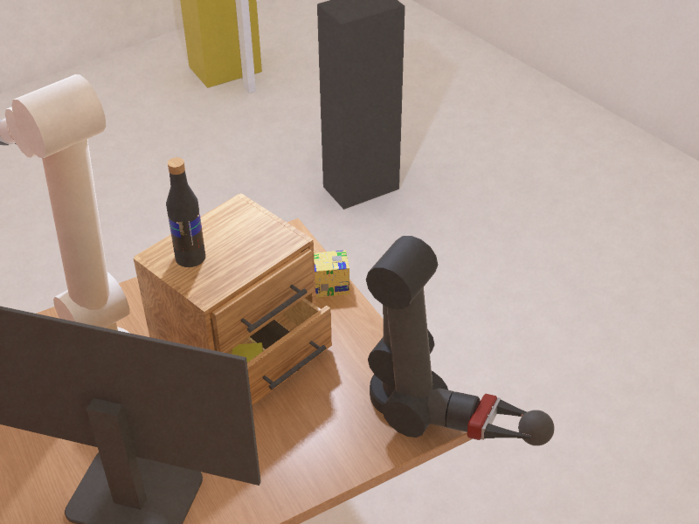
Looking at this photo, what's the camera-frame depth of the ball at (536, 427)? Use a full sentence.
In this image, the depth of the ball at (536, 427) is roughly 1.8 m.
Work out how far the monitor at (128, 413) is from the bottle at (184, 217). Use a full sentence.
The direct distance between the monitor at (128, 413) and the bottle at (184, 217) works out to 0.4 m.
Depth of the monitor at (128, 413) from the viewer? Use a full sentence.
The distance between the lens and the monitor at (128, 413) is 1.7 m.
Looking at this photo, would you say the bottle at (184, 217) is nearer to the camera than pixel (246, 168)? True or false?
True.
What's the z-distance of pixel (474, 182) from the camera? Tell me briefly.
The camera's distance to pixel (474, 182) comes out to 3.9 m.
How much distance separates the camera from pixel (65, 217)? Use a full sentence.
Judging by eye, pixel (65, 217) is 1.8 m from the camera.
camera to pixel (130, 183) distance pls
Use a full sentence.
Judging by eye, pixel (130, 183) is 3.9 m from the camera.
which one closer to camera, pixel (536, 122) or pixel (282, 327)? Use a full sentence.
Comparing pixel (536, 122) and pixel (282, 327), the smaller distance from the camera belongs to pixel (282, 327).
